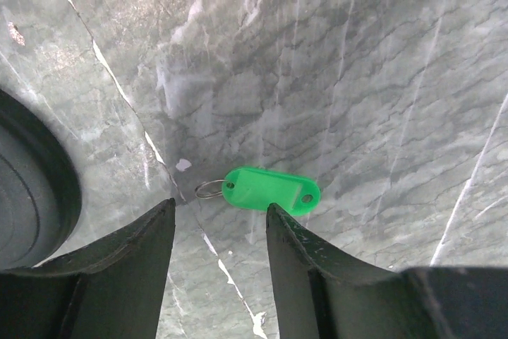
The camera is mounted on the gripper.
Q: In the direction the gripper is pointing, how far off is the bright-green key at (255, 187) (millimeters)?
A: 6 mm
Q: How far across, left or right, is the bright-green key at (255, 187) from the jaws (millimeters)?
A: Right by 17 mm
